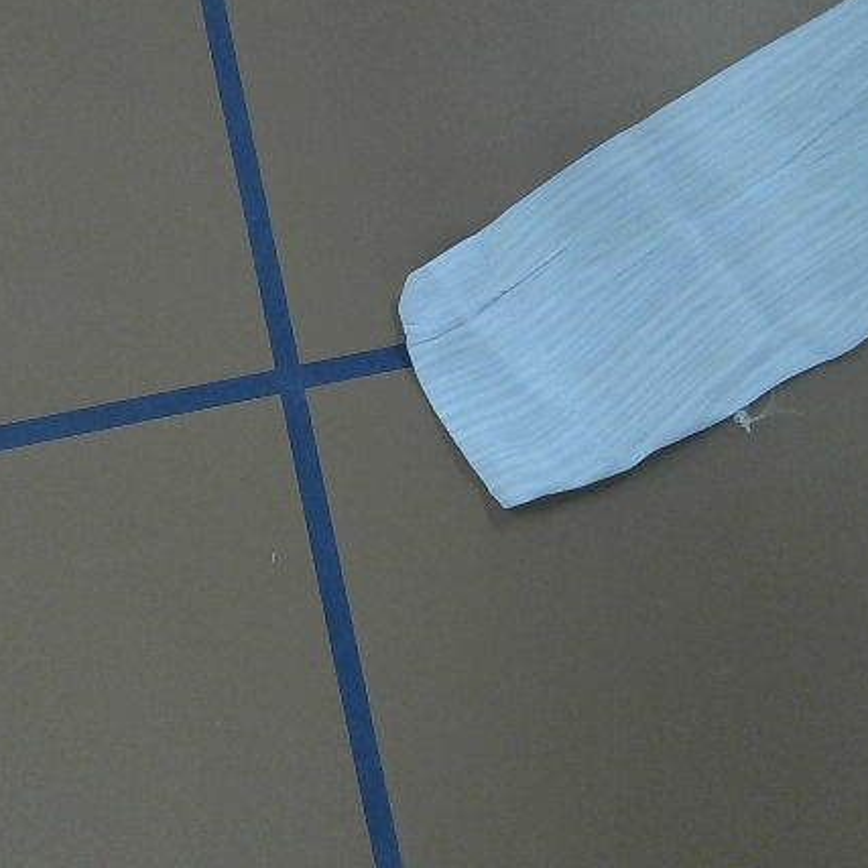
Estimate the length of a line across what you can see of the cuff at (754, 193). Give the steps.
Actual size ≈ 12.7 cm
Endpoints: (686, 94), (858, 343)
Apparent size = √((858 − 686)² + (343 − 94)²) = 303 px
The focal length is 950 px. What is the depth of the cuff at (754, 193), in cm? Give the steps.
Depth = focal length × actual size ÷ apparent size = 950 × 12.7 ÷ 303 = 39.8 cm
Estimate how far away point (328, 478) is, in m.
0.38
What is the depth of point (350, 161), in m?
0.40
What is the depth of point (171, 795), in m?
0.36
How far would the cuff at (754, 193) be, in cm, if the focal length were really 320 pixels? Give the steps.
Depth = focal length × actual size ÷ apparent size = 320 × 12.7 ÷ 303 = 13.4 cm
